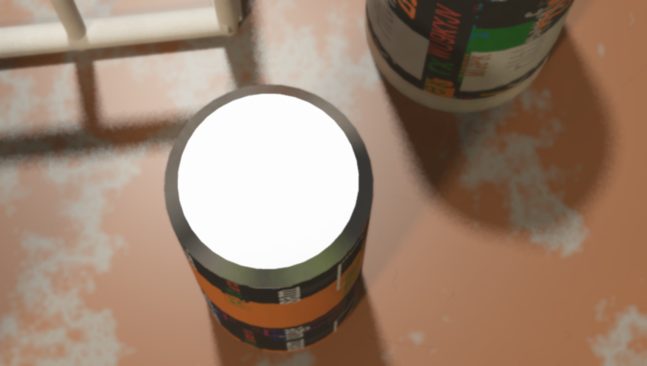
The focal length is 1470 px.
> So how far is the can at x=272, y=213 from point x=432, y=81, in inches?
5 inches
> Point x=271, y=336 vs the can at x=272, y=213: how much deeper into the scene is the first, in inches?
3 inches
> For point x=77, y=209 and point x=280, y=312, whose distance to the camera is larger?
Point x=77, y=209
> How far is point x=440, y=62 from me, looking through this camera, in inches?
18 inches
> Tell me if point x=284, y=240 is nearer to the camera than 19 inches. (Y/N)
Y
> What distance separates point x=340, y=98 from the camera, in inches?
20 inches
